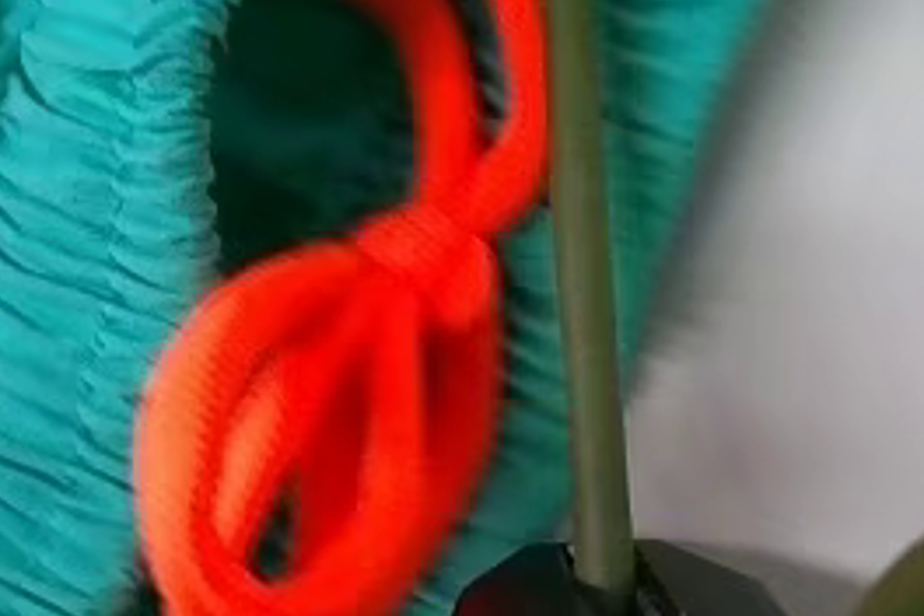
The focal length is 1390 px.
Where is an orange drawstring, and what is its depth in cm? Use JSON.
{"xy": [323, 386], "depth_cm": 8.5}
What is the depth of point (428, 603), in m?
0.087
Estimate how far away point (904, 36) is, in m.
0.090
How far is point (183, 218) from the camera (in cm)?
8.8
